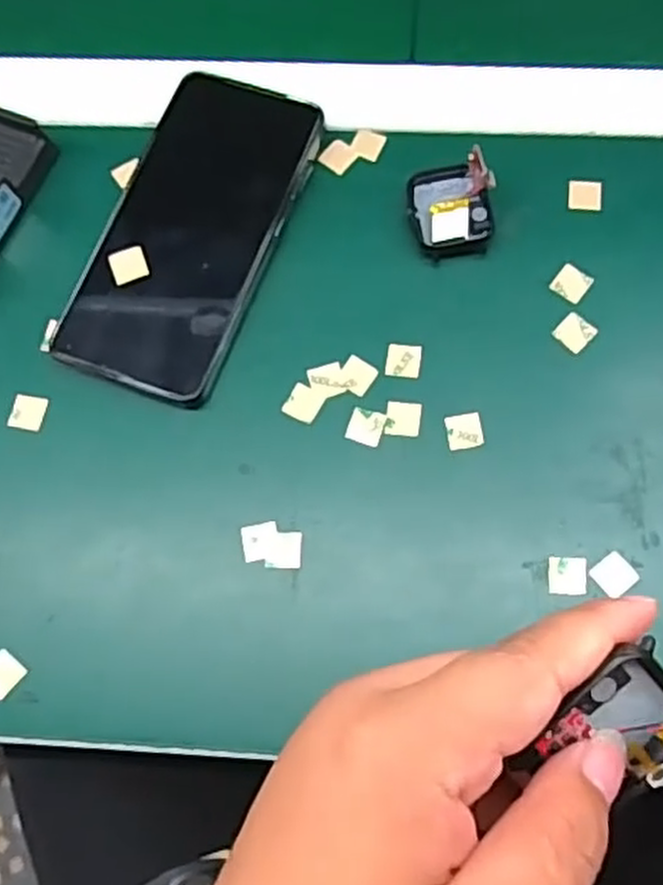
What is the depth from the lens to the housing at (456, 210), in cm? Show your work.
Edge pixels: (474, 144), (474, 253)
Physical size across the line of sight ≈ 5.2 cm
Apparent size = 253 - 144 = 109 px
Focal length ≈ 780 px
Depth = focal length · physical size / apparent size = 780 · 5.2 / 109 = 37.2 cm
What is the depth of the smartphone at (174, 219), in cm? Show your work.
Edge pixels: (254, 85), (120, 384)
Physical size across the line of sight ≈ 15.7 cm
Apparent size = √((254 - 120)² + (384 - 85)²) = 328 px
Depth = focal length · physical size / apparent size = 780 · 15.7 / 328 = 37.3 cm
